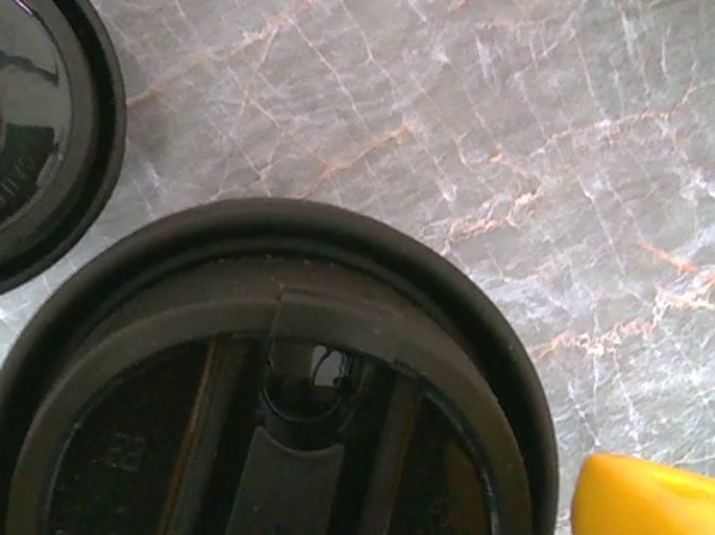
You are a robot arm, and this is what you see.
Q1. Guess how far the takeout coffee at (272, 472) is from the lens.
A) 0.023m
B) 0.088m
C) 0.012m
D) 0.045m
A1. B

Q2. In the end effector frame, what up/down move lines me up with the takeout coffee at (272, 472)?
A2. up 0.006m

